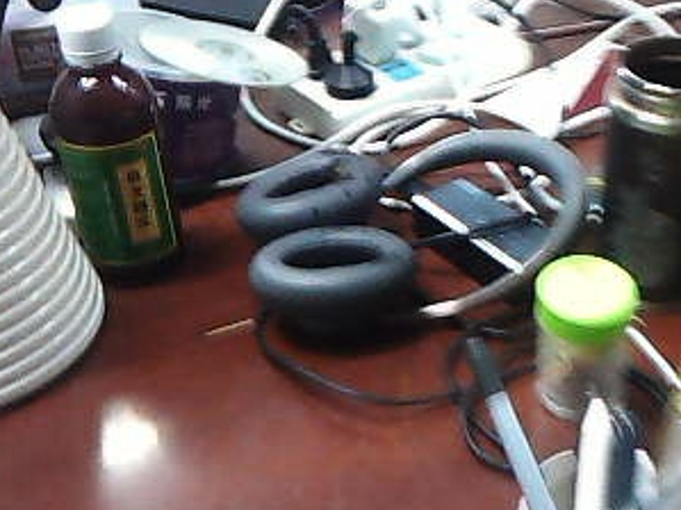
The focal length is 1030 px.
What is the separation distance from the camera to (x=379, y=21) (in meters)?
0.83

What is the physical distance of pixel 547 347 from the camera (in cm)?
54.1

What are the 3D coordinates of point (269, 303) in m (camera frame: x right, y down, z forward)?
(-0.040, 0.028, 0.614)

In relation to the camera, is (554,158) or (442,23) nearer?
(554,158)

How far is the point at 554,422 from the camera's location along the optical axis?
0.56m

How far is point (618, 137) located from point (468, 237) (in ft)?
0.41

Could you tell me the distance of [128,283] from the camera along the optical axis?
0.70 meters

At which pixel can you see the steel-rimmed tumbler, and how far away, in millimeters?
(673, 165), 562 millimeters

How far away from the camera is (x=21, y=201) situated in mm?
604

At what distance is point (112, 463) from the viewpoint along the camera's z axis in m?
0.57

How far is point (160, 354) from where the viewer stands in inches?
25.31

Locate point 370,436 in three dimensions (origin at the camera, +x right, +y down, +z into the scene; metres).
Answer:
(0.016, 0.098, 0.568)

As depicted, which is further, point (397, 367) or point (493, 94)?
point (493, 94)

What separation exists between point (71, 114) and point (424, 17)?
0.36 meters

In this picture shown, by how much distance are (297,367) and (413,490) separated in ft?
0.37

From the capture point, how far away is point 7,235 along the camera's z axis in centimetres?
59.5

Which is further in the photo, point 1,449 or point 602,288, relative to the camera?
point 1,449

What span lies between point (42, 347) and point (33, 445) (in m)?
0.06
